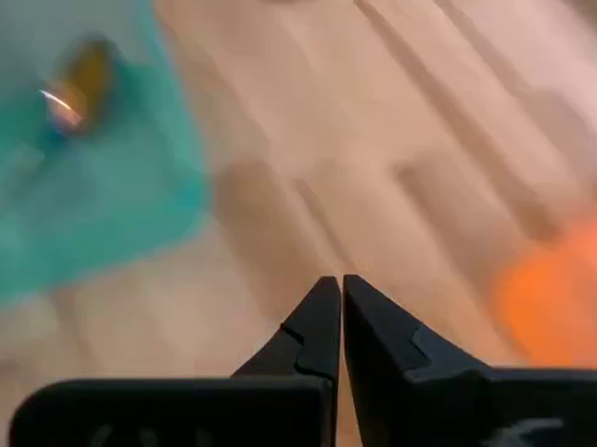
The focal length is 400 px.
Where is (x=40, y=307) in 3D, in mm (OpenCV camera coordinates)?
(-122, 40, 189)

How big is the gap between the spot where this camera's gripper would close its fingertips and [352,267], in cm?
9.2

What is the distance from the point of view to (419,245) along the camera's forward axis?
0.667 ft

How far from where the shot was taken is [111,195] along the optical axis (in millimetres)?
205

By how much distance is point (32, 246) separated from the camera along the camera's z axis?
196mm

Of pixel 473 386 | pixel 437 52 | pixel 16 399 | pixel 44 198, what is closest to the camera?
pixel 473 386

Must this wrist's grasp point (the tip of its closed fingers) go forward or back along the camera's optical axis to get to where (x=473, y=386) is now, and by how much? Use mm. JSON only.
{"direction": "back", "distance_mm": 70}

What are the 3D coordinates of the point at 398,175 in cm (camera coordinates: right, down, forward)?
(5.3, -2.5, 21.3)

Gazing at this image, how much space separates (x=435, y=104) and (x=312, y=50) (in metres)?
0.077

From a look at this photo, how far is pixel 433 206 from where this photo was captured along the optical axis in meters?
0.209

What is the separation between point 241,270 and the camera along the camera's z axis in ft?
0.647

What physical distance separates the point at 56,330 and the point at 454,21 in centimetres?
27.4

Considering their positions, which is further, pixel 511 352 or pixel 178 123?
pixel 178 123

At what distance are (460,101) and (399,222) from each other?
0.269 feet

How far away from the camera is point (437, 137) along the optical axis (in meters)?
0.220

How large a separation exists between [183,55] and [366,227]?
14.1cm

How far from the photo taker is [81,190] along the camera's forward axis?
205mm

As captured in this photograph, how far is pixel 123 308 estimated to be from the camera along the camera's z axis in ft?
0.625

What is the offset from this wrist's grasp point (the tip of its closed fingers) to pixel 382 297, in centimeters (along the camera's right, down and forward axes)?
(0.7, -0.2, -2.0)

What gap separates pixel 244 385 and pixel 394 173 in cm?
19.1

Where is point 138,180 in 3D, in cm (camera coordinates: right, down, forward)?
(-8.2, -2.2, 20.7)

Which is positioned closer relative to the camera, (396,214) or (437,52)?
(396,214)

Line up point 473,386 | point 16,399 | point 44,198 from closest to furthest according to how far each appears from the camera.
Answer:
1. point 473,386
2. point 16,399
3. point 44,198

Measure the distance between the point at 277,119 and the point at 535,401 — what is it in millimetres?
201

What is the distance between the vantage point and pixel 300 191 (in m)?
0.209

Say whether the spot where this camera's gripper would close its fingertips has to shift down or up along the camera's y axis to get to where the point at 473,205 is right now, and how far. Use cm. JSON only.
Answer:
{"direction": "up", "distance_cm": 2.8}

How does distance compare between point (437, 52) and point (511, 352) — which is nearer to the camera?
point (511, 352)
